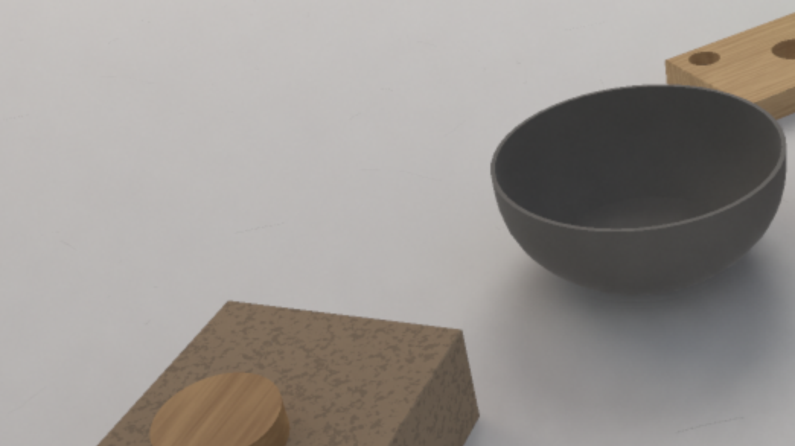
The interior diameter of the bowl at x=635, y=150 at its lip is 0.120 m.
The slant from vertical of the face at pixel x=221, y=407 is 90°.
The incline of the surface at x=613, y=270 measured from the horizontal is 74°.
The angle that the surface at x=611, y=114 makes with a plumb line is 7°.
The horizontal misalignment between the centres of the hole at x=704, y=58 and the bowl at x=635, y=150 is 0.165 m.
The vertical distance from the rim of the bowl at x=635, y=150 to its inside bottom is 0.046 m.
